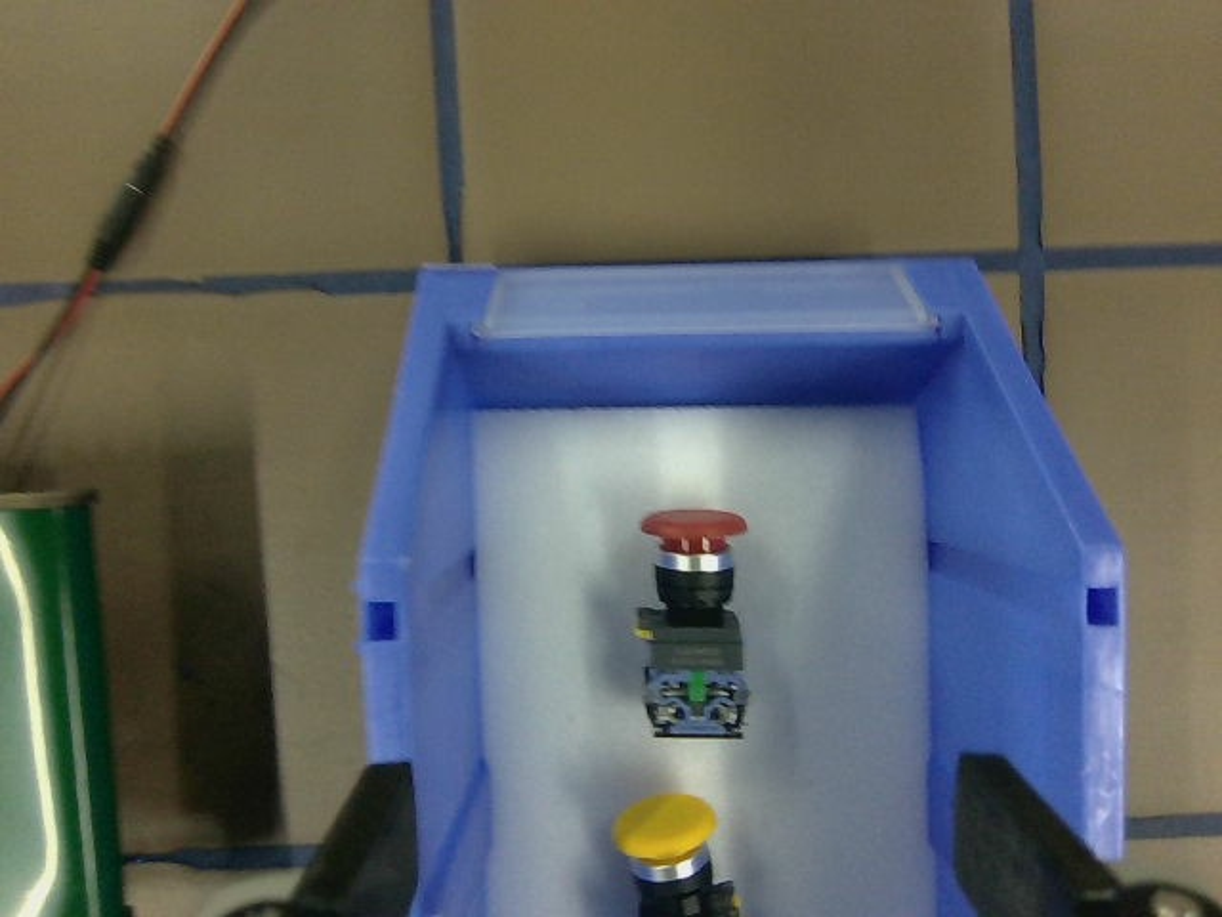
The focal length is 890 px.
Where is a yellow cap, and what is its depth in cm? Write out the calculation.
Pixel: (663, 830)
Edges: (613, 830), (715, 830)
Apparent size = 715 - 613 = 102 px
Physical size ≈ 3.6 cm
Depth = focal length × physical size / apparent size = 890 × 3.6 / 102 = 31.4 cm
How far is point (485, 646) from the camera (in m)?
0.343
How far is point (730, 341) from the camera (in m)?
0.304
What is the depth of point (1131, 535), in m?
0.368
